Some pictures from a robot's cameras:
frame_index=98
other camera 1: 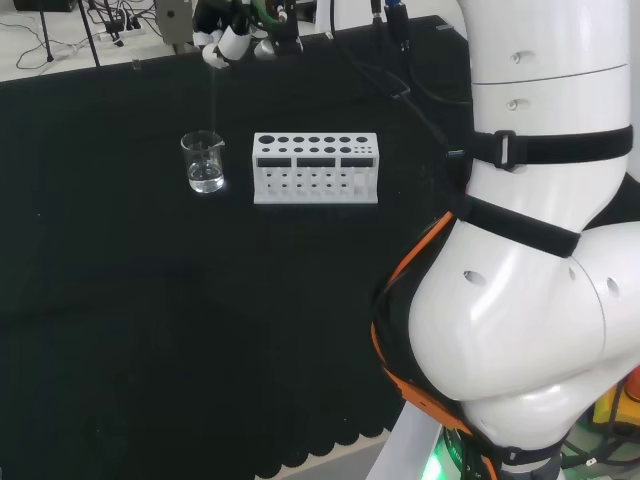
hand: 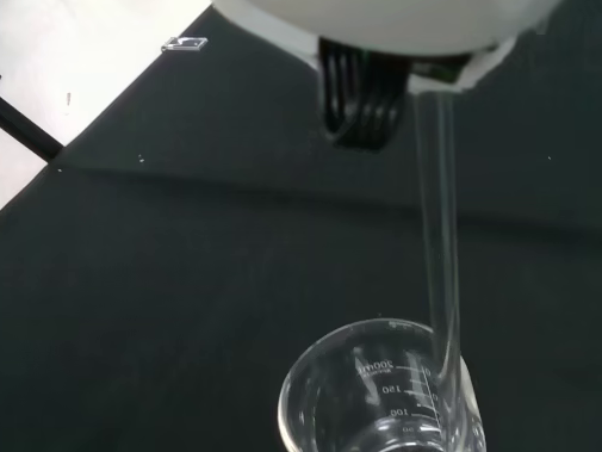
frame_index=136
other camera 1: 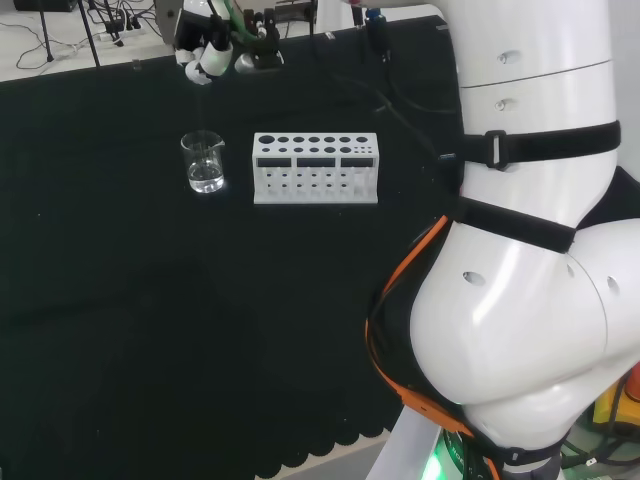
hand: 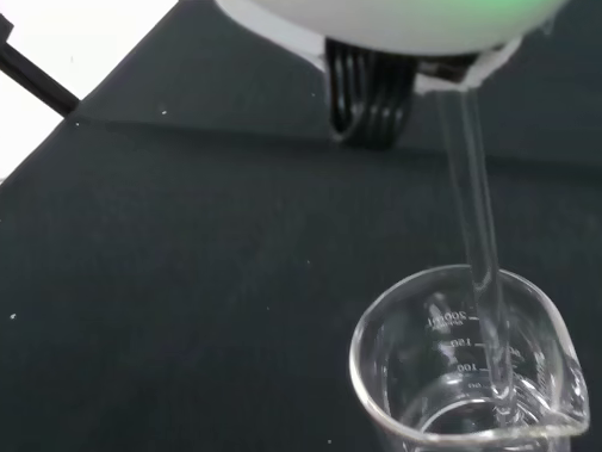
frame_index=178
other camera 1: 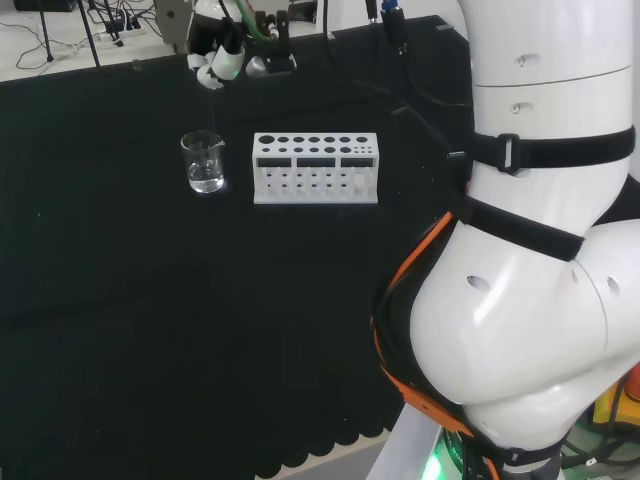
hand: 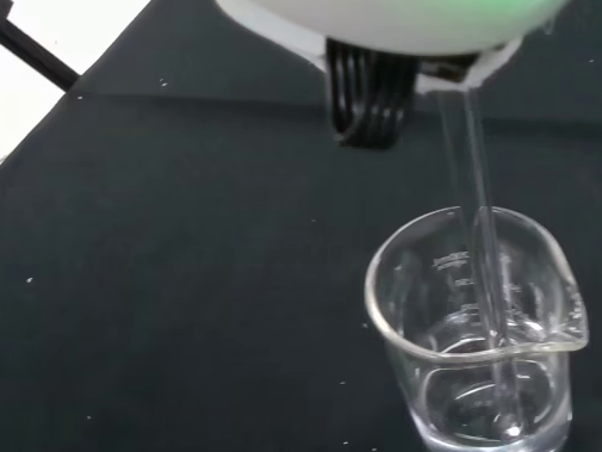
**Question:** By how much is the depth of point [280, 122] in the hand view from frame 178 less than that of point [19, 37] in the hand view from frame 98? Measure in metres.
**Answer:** 2.209

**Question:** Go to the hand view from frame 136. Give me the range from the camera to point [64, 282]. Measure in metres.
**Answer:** 0.450

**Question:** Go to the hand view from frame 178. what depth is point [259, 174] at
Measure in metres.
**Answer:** 0.464

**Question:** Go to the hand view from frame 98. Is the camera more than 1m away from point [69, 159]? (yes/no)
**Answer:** no

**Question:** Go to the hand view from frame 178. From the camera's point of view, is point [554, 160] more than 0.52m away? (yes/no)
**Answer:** no

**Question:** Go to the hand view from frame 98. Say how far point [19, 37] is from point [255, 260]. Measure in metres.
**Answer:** 2.555

